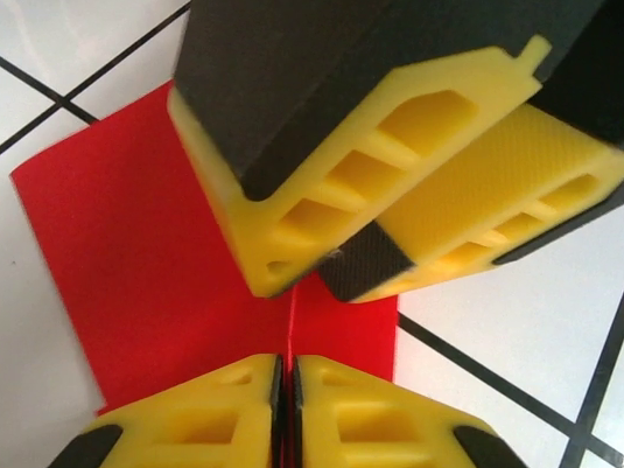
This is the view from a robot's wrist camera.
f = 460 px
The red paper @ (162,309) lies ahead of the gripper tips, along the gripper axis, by 3.8 cm.
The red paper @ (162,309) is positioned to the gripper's left.
